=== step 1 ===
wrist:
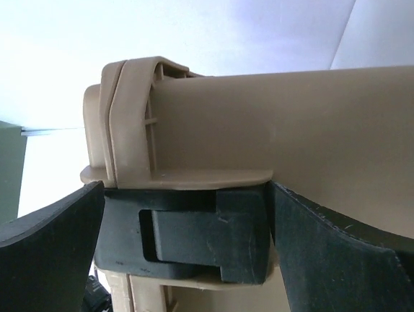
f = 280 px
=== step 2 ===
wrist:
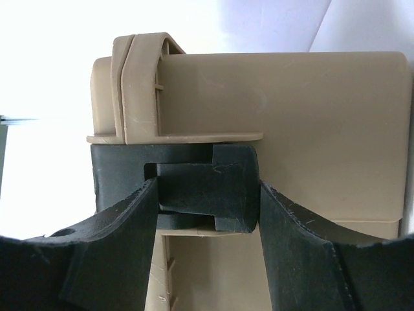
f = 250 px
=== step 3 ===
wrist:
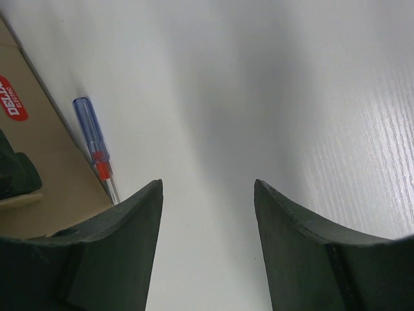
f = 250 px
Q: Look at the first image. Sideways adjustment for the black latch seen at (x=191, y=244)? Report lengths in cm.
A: 0.4 right
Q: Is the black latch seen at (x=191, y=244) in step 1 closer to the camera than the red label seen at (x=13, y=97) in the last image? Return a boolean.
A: true
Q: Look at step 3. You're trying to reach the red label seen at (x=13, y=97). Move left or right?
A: left
